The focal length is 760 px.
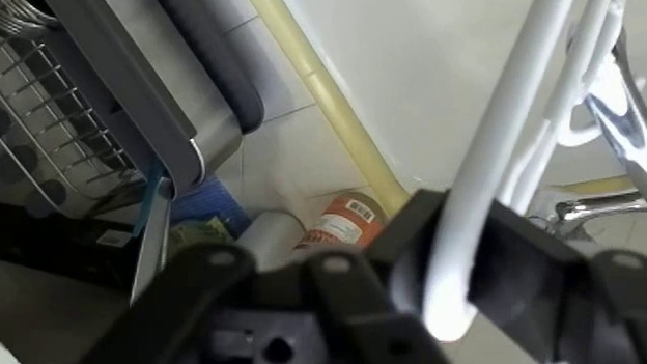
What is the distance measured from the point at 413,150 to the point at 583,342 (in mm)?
712

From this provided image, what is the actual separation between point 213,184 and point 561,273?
0.883 meters

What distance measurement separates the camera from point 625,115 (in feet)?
1.284

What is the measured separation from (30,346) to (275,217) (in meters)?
0.661

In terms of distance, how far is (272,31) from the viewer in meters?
0.777

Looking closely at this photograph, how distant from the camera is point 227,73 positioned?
78.7 cm

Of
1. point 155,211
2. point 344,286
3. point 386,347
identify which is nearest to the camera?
point 386,347

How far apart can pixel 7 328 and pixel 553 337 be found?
4.903ft

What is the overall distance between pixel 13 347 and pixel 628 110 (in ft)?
4.228

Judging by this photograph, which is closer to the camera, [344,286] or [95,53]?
[344,286]

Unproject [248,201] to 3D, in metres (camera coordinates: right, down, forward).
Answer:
(-0.098, 0.025, 0.989)

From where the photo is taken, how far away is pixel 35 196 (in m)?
1.045

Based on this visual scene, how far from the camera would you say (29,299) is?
1.474 m

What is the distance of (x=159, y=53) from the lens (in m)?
0.746

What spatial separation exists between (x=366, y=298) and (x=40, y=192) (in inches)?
39.14

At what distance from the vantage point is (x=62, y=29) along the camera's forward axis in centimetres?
69.0

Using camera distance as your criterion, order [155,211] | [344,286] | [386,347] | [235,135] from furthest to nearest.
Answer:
[235,135] → [155,211] → [344,286] → [386,347]

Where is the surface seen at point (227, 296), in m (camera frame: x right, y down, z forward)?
(-0.015, 0.017, 0.116)

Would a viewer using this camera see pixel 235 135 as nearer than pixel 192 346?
No

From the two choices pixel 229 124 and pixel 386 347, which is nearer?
pixel 386 347

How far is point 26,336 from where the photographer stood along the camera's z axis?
139.3 cm

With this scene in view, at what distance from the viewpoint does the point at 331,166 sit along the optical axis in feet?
2.827

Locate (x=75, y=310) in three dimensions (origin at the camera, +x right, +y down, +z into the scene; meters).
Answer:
(-0.438, 0.226, 1.336)
